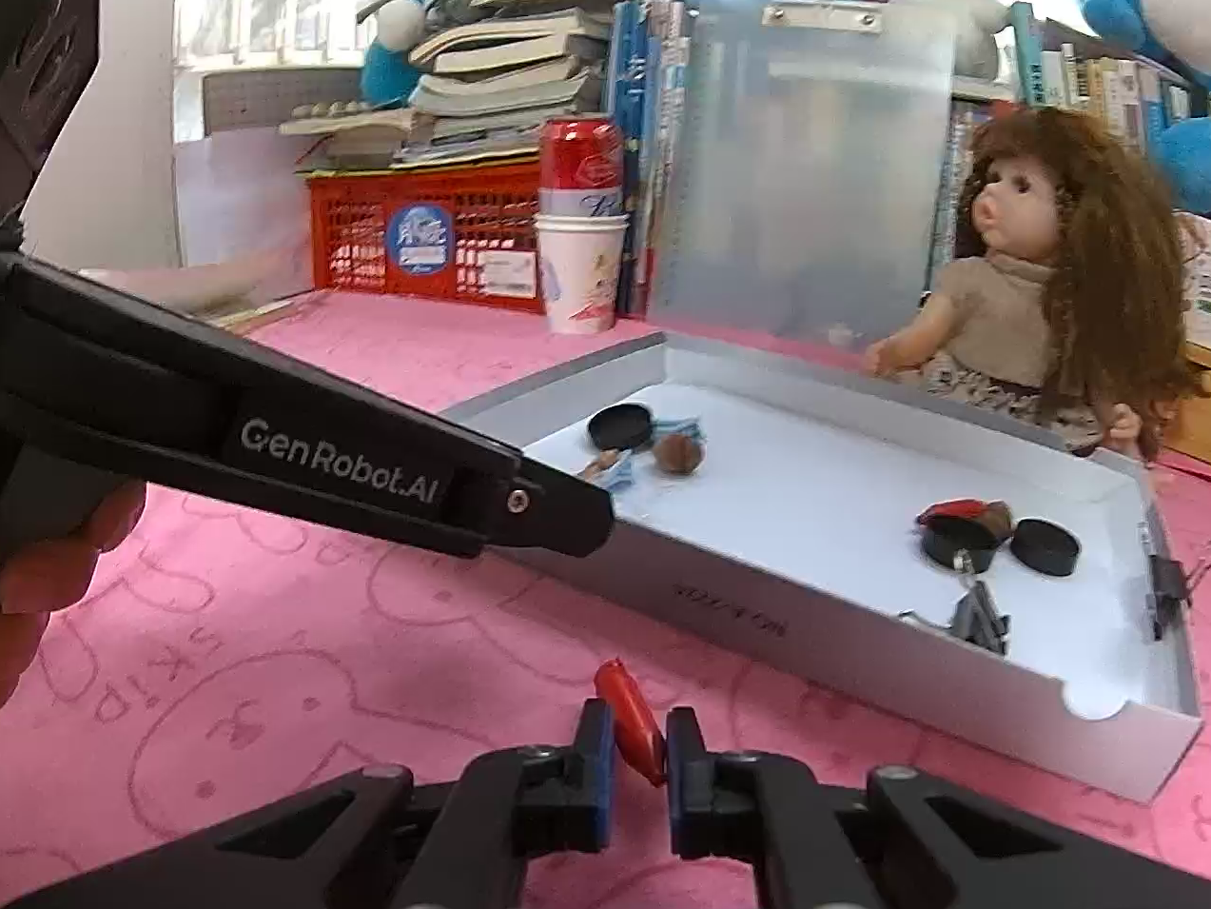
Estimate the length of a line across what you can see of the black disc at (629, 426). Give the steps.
Actual span ≈ 3.4 cm
Opposite edges: (588, 426), (653, 426)
Span in pixels = 653 - 588 = 65 px
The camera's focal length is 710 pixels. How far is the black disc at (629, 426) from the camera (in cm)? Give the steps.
Depth = focal length · actual span / span in pixels = 710 · 3.4 / 65 = 37.1 cm
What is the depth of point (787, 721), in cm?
20.0
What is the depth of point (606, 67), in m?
0.54
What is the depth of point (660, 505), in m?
0.31
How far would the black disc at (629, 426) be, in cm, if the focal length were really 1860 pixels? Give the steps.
Depth = focal length · actual span / span in pixels = 1860 · 3.4 / 65 = 97.3 cm
